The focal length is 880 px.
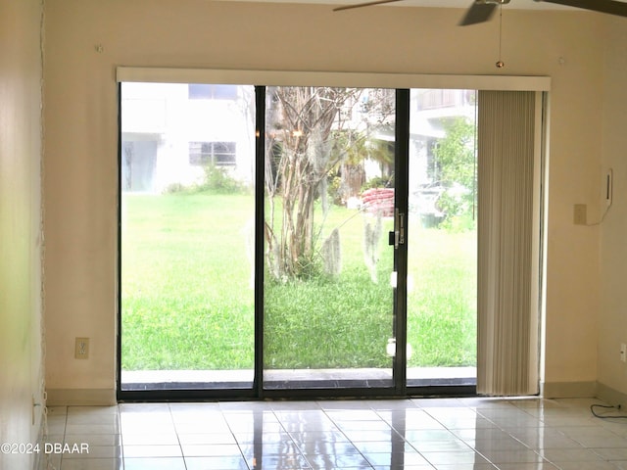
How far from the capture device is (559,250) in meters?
5.68

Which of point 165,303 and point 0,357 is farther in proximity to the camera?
point 165,303

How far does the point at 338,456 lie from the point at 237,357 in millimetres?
1381

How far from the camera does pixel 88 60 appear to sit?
5246 mm

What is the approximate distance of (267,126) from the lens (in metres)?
5.49

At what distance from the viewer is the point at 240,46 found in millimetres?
5363

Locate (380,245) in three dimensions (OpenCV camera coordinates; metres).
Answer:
(0.43, 0.07, 5.64)

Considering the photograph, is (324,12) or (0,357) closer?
(0,357)

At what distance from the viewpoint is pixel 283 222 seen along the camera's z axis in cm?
554

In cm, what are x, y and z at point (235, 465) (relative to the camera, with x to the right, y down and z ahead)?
(-37, 109, 417)

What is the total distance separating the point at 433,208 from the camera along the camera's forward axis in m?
5.67

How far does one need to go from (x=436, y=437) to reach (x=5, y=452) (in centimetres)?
266

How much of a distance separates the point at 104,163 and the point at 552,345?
3.05 meters

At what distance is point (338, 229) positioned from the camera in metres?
5.61

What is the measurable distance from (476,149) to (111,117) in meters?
2.29

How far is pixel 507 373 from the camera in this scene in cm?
569

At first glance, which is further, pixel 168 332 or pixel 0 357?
pixel 168 332

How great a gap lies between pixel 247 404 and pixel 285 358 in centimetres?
38

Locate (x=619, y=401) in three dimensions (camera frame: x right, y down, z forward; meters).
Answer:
(1.90, 1.04, 5.48)

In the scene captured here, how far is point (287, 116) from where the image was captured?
18.1ft

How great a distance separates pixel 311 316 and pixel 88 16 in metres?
2.27
